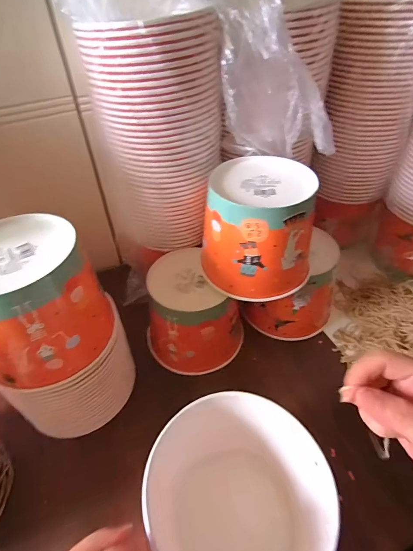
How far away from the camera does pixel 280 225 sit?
1.203 feet

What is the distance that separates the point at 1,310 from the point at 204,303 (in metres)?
0.245

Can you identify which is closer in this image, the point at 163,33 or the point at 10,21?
the point at 163,33

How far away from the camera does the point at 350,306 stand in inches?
23.25

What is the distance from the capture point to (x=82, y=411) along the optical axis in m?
0.436

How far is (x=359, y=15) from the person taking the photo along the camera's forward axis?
0.439 meters

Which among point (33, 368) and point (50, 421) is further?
point (50, 421)

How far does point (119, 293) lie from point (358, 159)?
49.0cm

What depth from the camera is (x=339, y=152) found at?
1.822 feet

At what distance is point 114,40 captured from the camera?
32.0 centimetres

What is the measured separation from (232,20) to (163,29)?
78 mm

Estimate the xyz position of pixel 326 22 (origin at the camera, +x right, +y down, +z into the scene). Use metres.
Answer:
(0.144, -0.304, 0.381)

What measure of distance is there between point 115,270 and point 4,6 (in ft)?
2.183

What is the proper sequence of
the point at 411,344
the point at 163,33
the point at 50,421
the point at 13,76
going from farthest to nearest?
the point at 13,76 → the point at 411,344 → the point at 50,421 → the point at 163,33

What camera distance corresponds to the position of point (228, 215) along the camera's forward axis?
1.234 ft

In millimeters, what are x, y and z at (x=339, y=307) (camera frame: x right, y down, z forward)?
(241, 58, 597)

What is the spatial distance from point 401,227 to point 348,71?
0.291 metres

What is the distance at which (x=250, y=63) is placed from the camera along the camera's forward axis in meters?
0.354

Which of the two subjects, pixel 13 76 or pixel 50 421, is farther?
pixel 13 76

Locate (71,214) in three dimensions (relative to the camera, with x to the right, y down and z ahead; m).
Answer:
(-0.378, -0.170, 0.874)

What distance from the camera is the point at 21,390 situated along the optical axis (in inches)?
14.51

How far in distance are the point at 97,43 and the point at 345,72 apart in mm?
368

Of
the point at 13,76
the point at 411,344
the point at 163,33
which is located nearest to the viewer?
the point at 163,33
